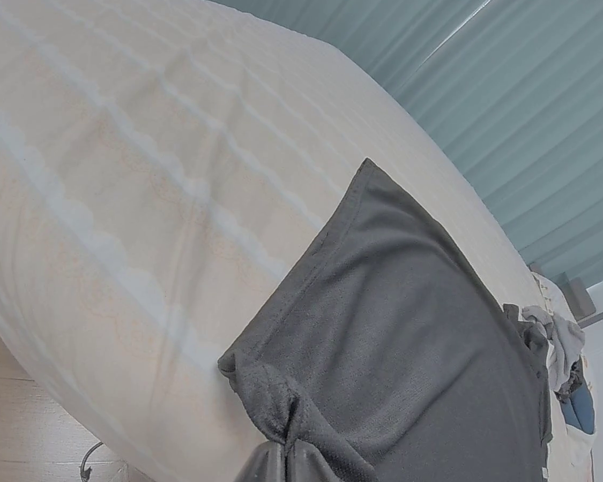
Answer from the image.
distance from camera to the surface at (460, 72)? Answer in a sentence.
The camera sees the surface at (460, 72) at a depth of 1341 millimetres.

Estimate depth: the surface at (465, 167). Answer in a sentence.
In this image, the depth of the surface at (465, 167) is roughly 1509 millimetres.

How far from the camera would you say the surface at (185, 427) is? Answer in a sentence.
Looking through the camera, the surface at (185, 427) is about 103 millimetres away.

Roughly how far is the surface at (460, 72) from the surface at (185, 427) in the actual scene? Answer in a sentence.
Measured in 3D, the distance from the surface at (460, 72) to the surface at (185, 427) is 1858 millimetres.

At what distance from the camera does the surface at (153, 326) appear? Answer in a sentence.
The distance from the camera to the surface at (153, 326) comes out to 116 millimetres.

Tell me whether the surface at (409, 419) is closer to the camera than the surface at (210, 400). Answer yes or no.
No.

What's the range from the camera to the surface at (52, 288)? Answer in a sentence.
The depth of the surface at (52, 288) is 104 millimetres.

